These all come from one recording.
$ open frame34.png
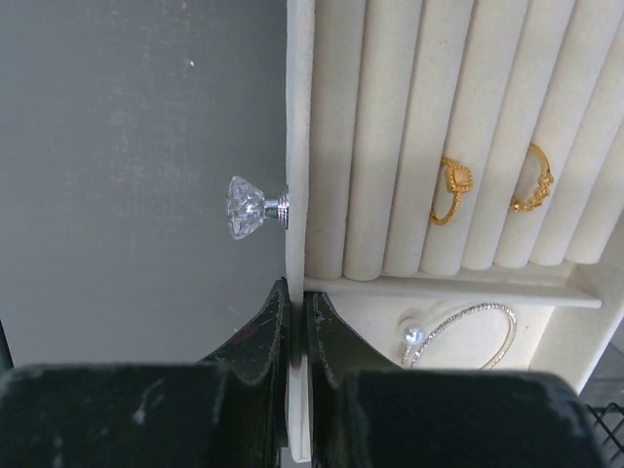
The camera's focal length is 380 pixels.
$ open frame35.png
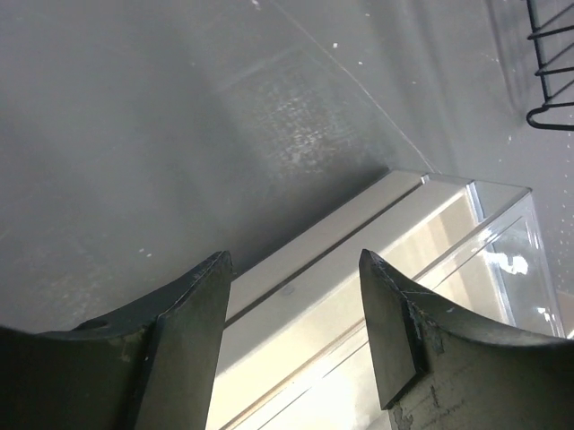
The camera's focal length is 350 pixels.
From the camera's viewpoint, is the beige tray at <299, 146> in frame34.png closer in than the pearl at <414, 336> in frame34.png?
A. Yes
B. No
A. Yes
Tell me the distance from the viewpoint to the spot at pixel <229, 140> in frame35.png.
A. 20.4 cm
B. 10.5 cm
A. 20.4 cm
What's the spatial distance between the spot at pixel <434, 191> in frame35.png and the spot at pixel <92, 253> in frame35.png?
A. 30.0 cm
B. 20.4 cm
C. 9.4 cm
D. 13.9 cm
B. 20.4 cm
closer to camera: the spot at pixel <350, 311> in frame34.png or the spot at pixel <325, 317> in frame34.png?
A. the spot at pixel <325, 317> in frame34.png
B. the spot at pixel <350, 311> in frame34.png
A. the spot at pixel <325, 317> in frame34.png
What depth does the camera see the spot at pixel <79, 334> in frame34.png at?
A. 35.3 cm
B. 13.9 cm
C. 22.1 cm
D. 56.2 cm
C. 22.1 cm
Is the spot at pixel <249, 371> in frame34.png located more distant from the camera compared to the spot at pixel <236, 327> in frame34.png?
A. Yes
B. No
B. No
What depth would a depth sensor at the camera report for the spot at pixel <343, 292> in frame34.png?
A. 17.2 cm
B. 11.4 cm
A. 17.2 cm
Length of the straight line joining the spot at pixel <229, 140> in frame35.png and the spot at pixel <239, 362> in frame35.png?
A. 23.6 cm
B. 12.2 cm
B. 12.2 cm
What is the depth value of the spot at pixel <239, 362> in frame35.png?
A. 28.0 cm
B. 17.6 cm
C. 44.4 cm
B. 17.6 cm
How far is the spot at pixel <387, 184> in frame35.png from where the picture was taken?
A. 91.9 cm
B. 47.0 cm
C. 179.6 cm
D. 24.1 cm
D. 24.1 cm
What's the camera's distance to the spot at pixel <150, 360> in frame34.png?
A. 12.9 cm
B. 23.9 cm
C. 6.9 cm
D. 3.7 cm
B. 23.9 cm
